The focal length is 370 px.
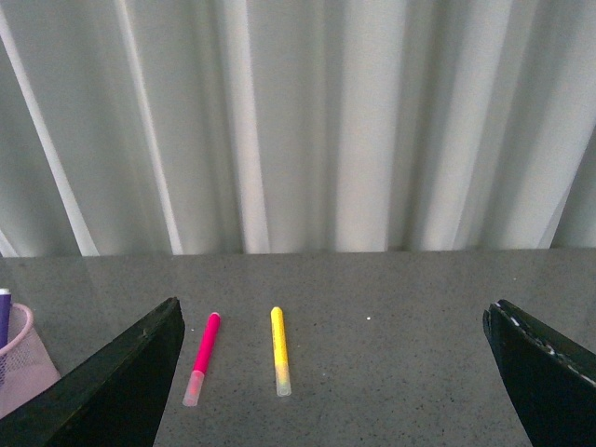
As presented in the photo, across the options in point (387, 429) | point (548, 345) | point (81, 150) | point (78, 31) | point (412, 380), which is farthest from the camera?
point (81, 150)

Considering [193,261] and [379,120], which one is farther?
[193,261]

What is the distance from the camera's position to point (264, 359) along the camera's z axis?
17.67 inches

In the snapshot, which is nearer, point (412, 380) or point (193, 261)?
point (412, 380)

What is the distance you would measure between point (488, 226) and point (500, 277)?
14.6 centimetres

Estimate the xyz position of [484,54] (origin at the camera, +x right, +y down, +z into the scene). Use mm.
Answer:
(251, -235, 496)

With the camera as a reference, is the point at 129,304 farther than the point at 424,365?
Yes

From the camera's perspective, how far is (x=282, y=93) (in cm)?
53.9

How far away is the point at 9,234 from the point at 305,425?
61.0 centimetres

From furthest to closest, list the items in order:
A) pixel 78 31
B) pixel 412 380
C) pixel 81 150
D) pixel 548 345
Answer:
pixel 81 150 > pixel 78 31 > pixel 412 380 > pixel 548 345

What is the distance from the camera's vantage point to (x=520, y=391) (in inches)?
3.36

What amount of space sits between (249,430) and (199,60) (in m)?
0.485

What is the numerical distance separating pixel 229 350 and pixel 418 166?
0.428 meters

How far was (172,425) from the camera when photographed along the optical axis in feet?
1.241

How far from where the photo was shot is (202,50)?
1.737 feet

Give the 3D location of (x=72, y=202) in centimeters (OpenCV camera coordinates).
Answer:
(-36.9, -4.2, 60.0)

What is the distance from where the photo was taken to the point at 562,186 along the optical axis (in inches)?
23.16

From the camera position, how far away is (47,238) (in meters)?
0.689

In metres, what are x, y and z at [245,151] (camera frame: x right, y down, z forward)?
(-0.082, -0.118, 0.572)

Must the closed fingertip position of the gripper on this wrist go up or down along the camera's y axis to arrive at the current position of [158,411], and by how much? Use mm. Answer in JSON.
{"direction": "down", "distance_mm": 21}

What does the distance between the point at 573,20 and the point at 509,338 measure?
1.943 ft

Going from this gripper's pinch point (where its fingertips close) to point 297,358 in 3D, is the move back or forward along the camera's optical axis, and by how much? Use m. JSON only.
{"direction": "forward", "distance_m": 0.347}

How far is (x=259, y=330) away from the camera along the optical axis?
0.491 m

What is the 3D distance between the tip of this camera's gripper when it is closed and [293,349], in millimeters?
383

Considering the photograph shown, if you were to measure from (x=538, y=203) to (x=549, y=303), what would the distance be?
174mm

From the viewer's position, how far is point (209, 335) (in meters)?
0.471

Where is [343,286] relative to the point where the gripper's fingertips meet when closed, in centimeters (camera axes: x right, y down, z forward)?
(6.0, 6.7, 46.7)
